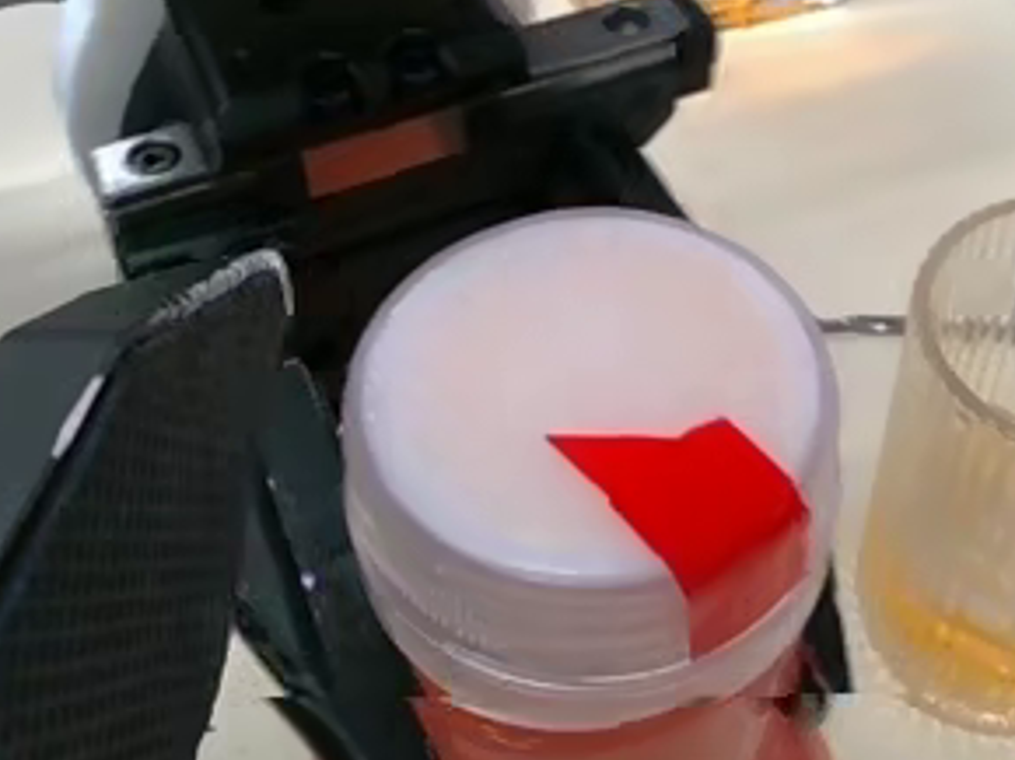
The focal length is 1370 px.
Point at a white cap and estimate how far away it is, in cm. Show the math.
Pixel: (586, 323)
Endpoints: (581, 211), (601, 725)
Apparent size = sqrt((601 - 581)^2 + (725 - 211)^2) = 514 px
True size ≈ 3.7 cm
Distance from the camera = focal length * true size / apparent size = 1370 * 3.7 / 514 = 9.9 cm
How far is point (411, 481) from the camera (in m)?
0.085
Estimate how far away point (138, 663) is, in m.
0.076
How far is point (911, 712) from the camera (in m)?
0.290
